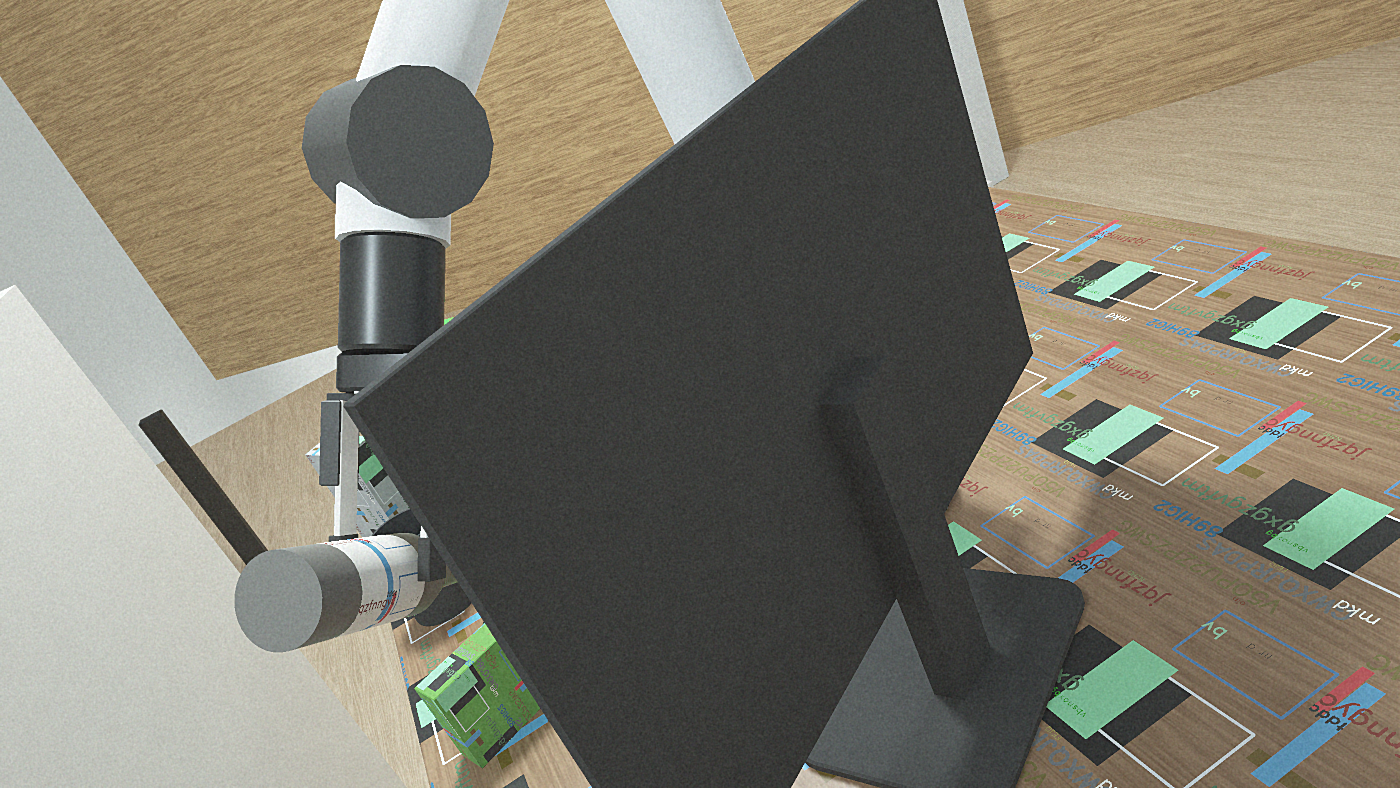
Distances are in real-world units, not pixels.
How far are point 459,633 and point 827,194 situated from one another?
0.682m

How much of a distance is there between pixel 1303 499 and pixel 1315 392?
0.148 meters

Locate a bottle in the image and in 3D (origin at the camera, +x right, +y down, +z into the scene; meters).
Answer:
[331,590], at (-0.217, 0.116, 0.588)

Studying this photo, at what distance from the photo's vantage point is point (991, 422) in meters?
0.844

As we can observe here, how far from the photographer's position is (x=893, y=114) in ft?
2.357

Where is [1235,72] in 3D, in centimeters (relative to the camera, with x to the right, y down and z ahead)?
(211.6, -127.1, 394.8)

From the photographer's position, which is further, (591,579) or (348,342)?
(348,342)

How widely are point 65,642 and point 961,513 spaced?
2.835 ft

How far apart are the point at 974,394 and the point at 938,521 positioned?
15.3 centimetres

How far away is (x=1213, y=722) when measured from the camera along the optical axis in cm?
66.0

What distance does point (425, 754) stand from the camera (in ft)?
3.086

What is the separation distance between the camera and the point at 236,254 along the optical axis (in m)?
5.626

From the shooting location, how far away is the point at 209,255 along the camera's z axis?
567.5 cm

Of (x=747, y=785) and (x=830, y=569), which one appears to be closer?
(x=747, y=785)

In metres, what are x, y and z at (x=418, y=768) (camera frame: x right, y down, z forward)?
(-0.675, 0.897, 2.394)

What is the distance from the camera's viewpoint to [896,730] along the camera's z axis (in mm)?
741

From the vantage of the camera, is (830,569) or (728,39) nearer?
(830,569)

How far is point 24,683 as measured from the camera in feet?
2.805
